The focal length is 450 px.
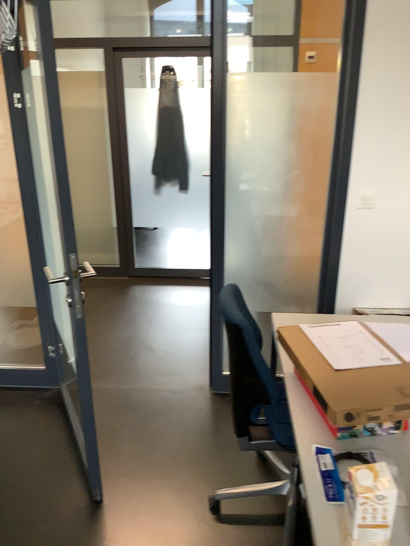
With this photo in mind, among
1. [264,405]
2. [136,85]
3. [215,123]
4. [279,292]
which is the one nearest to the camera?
[264,405]

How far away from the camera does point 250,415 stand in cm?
177

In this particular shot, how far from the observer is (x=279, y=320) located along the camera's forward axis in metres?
1.79

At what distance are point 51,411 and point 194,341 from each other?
1127 millimetres

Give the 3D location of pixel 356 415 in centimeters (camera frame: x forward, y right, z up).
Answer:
(120, 40, -39)

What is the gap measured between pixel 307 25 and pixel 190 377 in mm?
2978

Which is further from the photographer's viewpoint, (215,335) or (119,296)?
(119,296)

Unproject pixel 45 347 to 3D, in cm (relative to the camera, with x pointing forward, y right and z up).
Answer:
(267, -94, -48)

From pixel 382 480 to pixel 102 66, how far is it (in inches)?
153

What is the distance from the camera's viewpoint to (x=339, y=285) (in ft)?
7.73

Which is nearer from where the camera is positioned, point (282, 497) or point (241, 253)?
point (282, 497)

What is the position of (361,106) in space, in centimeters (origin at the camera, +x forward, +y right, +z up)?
(204, 71, 72)

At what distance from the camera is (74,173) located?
14.1 feet

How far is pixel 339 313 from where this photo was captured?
92.7 inches

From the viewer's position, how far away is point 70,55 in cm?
393

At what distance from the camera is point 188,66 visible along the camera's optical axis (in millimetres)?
3920

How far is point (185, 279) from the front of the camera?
4.31 m

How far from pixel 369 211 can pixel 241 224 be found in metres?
0.64

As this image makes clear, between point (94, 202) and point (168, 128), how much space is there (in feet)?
3.39

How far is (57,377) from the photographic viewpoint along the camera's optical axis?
265 cm

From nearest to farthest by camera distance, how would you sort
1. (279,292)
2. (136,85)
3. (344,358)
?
(344,358) < (279,292) < (136,85)

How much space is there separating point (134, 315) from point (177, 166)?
1455 mm

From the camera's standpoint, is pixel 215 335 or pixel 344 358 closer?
pixel 344 358
